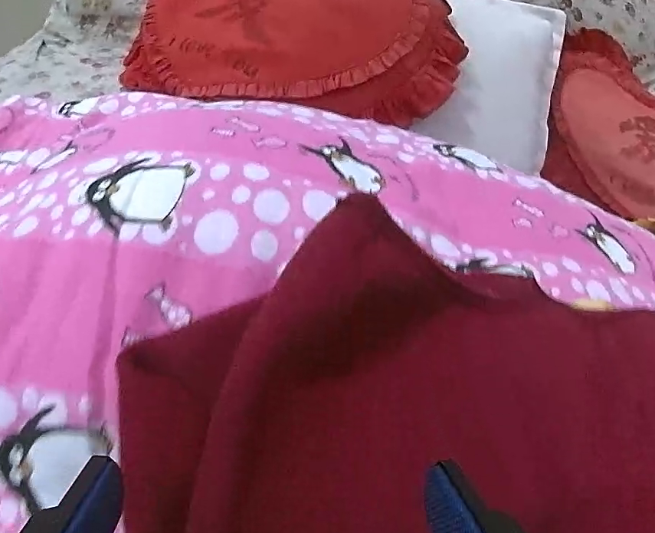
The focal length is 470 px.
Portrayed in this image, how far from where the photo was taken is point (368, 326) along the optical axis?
16.3 centimetres

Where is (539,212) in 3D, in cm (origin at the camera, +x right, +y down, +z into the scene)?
(14.2, -4.1, 29.5)

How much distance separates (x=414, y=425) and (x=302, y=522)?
53 millimetres

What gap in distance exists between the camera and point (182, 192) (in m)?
0.216

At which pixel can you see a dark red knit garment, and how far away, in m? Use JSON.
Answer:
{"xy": [471, 401], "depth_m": 0.167}

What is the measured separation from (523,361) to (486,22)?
0.572 metres

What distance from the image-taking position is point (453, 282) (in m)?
0.191

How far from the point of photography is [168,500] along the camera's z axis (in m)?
0.120

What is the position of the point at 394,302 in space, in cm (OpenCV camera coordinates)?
(2.4, 1.3, 16.9)

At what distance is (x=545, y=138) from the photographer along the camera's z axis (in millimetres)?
650

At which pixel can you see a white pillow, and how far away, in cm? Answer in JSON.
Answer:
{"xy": [500, 63], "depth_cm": 57.9}

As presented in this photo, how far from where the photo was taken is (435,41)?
507 mm

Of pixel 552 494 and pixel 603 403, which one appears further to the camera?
pixel 603 403

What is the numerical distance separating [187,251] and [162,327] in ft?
0.124

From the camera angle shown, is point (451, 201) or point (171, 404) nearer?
point (171, 404)

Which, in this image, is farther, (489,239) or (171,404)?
(489,239)

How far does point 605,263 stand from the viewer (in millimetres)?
271

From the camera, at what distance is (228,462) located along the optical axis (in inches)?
4.88

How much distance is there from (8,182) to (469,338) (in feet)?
1.092
